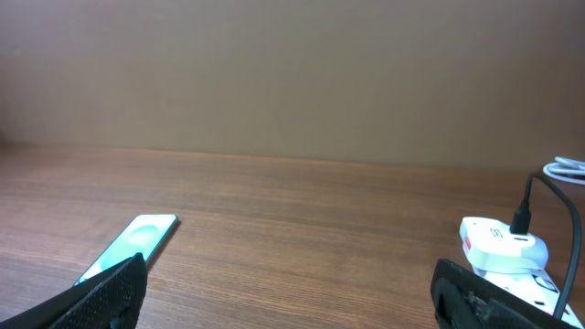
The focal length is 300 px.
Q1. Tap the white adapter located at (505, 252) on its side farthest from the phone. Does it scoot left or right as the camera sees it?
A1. left

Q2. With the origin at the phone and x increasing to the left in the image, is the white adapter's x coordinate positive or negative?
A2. negative

